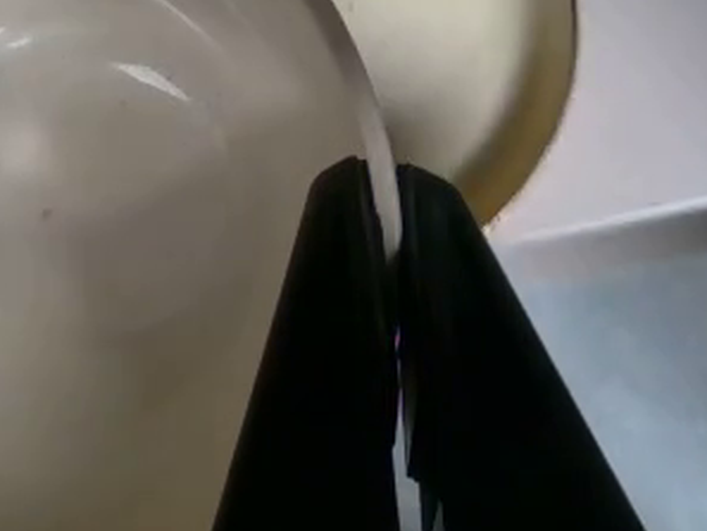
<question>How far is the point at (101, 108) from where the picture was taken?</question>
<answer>17.3cm</answer>
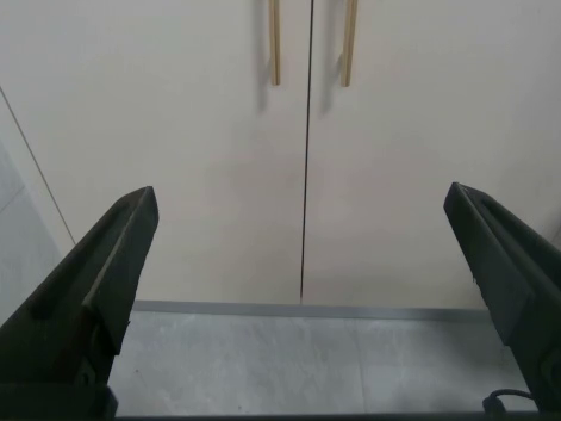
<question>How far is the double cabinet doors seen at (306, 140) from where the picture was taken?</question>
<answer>53.9cm</answer>
